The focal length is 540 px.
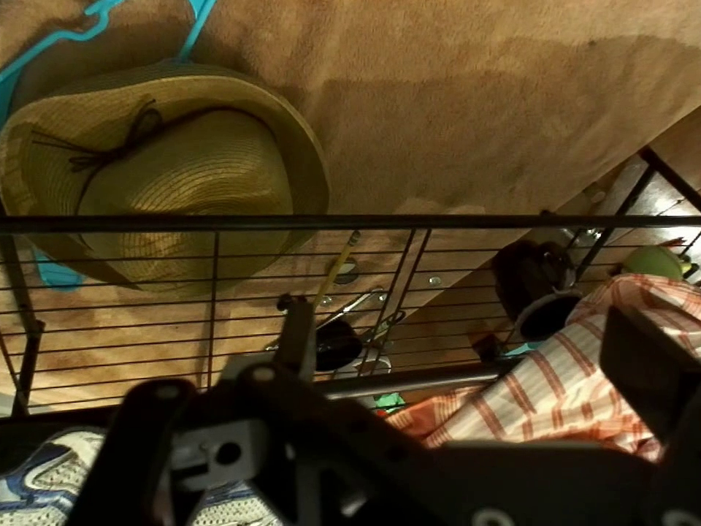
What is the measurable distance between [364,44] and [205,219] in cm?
23.3

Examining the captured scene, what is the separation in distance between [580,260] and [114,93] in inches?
28.79

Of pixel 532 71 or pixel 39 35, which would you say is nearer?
pixel 39 35

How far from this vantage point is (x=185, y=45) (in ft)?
1.468

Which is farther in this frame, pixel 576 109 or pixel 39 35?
pixel 576 109

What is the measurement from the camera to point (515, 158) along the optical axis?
0.678m

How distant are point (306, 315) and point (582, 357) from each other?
32.9cm

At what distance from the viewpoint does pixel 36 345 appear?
671 millimetres

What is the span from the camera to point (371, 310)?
0.831 meters

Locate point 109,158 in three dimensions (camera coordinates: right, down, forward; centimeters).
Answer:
(-21.6, -9.3, 48.2)

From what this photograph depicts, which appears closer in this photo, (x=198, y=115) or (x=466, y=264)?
(x=198, y=115)

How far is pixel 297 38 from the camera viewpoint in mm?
498

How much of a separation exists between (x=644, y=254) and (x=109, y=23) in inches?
23.85

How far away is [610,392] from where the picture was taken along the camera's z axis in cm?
48.0

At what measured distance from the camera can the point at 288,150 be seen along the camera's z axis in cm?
53.1

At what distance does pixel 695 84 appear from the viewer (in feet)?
2.173

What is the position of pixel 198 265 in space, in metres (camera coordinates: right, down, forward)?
(-0.139, 0.002, 0.491)
